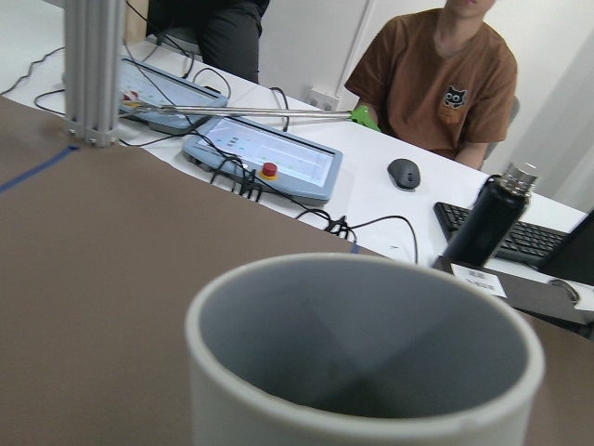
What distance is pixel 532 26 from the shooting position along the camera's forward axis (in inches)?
79.79

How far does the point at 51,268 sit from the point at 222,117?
0.592 metres

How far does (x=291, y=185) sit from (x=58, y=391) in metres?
0.535

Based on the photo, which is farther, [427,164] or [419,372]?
[427,164]

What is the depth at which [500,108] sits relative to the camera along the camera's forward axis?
134.0 centimetres

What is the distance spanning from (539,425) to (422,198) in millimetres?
594

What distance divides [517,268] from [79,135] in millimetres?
794

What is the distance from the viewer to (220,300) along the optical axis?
0.404 feet

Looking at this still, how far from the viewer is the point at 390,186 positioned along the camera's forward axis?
0.975 meters

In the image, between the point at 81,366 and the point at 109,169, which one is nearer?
the point at 81,366

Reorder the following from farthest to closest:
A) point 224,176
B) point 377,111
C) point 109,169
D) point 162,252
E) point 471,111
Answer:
point 377,111 > point 471,111 > point 224,176 > point 109,169 > point 162,252

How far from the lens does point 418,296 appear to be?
13.2 cm

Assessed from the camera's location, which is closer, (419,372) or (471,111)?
(419,372)

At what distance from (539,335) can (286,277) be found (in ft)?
1.726

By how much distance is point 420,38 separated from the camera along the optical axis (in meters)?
1.334

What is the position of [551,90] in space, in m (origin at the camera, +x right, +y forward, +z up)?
(1.267, 2.139, 0.654)

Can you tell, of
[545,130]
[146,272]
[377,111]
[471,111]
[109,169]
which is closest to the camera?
[146,272]

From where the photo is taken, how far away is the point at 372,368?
144 millimetres

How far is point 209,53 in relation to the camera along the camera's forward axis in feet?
4.613

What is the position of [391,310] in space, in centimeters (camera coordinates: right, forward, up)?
(3.0, 13.7, -2.8)

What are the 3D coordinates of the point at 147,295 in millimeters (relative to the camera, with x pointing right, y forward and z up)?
(-149, 425, -73)

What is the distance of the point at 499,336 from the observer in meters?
0.113

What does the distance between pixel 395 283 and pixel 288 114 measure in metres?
0.964
